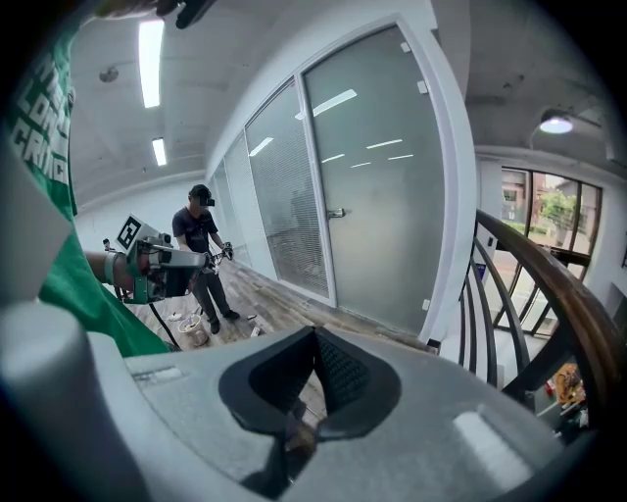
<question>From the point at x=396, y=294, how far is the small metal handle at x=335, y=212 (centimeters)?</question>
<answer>81.5 cm.</answer>
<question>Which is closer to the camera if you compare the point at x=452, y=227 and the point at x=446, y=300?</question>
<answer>The point at x=452, y=227.</answer>
